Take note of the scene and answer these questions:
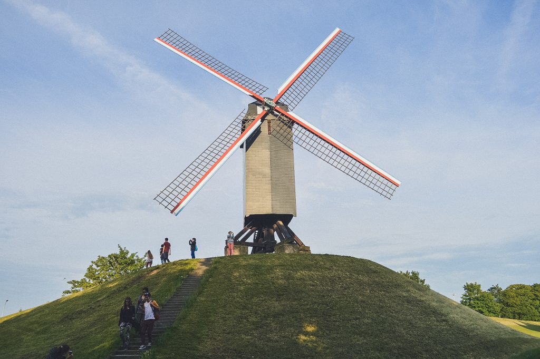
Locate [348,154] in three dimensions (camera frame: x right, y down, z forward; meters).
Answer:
(6.31, -2.03, 35.53)

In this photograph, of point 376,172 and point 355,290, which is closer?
point 355,290

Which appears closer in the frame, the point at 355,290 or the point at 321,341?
the point at 321,341

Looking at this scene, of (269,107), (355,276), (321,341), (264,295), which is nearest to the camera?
(321,341)

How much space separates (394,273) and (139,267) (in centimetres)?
3446

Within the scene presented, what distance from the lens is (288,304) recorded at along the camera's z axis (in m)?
25.2

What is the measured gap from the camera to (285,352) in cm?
2012

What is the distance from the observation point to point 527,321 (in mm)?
58250

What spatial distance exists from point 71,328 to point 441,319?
853 inches

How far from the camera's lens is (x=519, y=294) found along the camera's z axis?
76875 mm

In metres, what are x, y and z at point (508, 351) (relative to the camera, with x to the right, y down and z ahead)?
(13.42, 9.72, 25.03)

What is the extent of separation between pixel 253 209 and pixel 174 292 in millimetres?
11481

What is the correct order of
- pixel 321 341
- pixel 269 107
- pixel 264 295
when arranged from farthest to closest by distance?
pixel 269 107 → pixel 264 295 → pixel 321 341

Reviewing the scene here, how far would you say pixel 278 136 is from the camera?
1467 inches

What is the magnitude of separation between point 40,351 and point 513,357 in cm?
2457

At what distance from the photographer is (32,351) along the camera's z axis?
2206 centimetres

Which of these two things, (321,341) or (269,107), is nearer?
(321,341)

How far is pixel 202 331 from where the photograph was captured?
70.2ft

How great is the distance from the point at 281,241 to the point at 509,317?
189 feet

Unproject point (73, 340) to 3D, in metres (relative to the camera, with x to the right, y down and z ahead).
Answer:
(-9.90, 8.11, 22.38)

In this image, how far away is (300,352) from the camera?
66.5ft

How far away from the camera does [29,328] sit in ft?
90.1

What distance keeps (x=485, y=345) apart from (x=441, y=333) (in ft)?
8.64
